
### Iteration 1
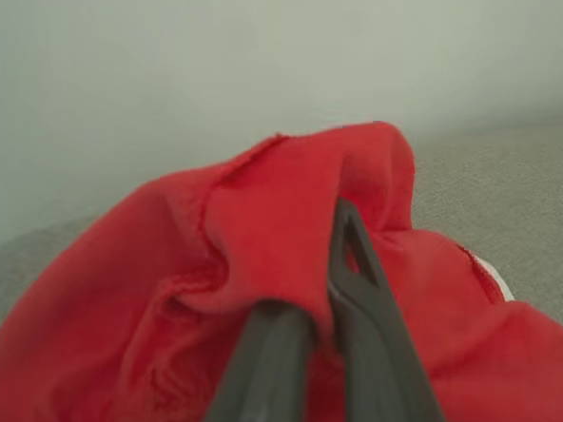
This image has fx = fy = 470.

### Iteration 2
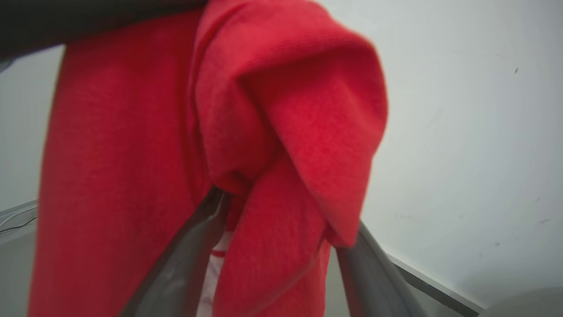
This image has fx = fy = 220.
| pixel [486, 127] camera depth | 40 cm |
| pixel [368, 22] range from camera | 46 cm |
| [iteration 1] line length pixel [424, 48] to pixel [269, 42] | 16 cm |
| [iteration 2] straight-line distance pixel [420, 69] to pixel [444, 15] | 10 cm |
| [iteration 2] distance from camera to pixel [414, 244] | 58 cm |
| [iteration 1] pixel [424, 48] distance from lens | 43 cm |
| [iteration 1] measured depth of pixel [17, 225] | 41 cm |
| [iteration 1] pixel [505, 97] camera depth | 51 cm |
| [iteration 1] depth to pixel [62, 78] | 35 cm |
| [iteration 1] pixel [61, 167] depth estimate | 39 cm |
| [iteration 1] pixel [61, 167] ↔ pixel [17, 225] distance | 7 cm |
